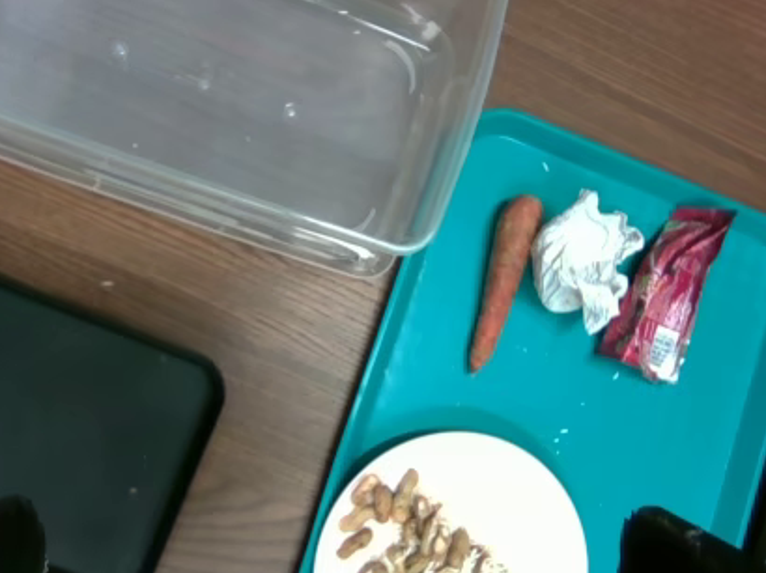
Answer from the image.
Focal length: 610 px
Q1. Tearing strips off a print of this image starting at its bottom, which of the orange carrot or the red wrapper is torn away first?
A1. the red wrapper

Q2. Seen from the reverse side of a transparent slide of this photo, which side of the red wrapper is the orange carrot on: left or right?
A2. right

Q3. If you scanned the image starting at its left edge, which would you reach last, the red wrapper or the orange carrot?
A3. the red wrapper

